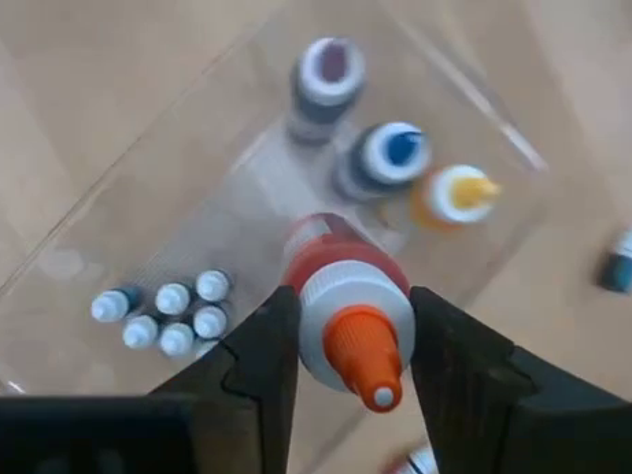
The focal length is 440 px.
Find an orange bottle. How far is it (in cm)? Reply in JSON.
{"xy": [346, 278], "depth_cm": 9.6}
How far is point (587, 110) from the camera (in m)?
0.31
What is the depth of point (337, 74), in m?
0.20
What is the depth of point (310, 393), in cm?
29.5
